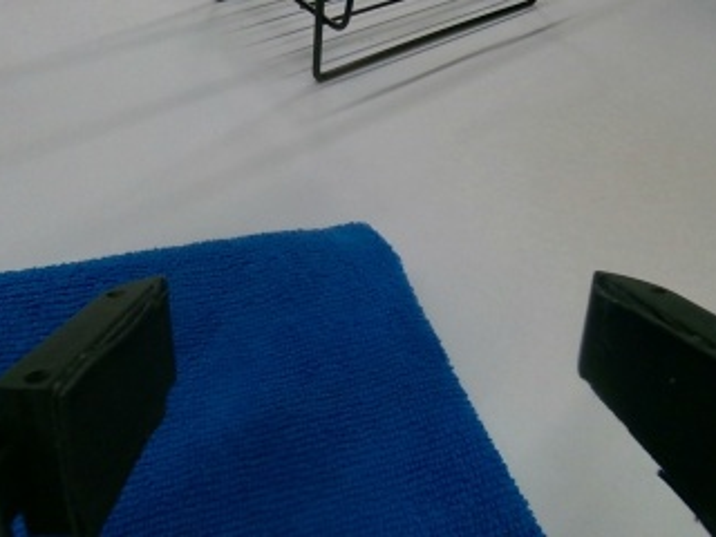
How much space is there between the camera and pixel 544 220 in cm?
22.0

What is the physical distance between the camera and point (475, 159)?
0.24 meters

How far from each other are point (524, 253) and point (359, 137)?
0.10 m

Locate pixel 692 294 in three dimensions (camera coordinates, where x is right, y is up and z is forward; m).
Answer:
(0.136, -0.010, 0.205)

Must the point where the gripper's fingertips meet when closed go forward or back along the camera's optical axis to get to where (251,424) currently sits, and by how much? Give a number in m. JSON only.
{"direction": "forward", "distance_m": 0.023}

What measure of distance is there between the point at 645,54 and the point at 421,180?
211 mm

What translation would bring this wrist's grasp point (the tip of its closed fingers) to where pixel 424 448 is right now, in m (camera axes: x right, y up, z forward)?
(0.016, -0.044, 0.027)

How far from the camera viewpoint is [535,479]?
0.15m

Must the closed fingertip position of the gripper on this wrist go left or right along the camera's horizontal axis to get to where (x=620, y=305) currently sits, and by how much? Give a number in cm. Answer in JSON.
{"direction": "right", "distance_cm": 4.2}

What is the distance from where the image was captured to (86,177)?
0.654 feet

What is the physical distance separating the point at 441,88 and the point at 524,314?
0.15 metres

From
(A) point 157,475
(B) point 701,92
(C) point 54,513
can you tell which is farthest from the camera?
(B) point 701,92

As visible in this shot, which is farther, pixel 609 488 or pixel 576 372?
pixel 576 372

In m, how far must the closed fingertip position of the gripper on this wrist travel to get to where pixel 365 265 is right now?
0.06

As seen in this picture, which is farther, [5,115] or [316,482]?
[5,115]

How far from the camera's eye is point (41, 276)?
0.14 metres

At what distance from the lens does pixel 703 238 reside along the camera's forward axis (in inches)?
8.91

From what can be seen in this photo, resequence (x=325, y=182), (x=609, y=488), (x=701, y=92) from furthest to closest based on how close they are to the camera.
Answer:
(x=701, y=92) → (x=325, y=182) → (x=609, y=488)

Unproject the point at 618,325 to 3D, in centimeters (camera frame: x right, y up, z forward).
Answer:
(4.5, -1.0, 8.6)

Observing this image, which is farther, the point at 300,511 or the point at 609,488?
the point at 609,488

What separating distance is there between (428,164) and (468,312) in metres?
0.08

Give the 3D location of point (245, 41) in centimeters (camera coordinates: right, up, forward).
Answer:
(-6.6, 13.2, 27.7)

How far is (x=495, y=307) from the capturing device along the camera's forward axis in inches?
7.38

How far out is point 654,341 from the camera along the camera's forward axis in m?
0.08

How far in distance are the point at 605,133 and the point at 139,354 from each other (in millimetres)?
267

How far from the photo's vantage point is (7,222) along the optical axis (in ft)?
0.59

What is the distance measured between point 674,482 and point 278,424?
9.4 centimetres
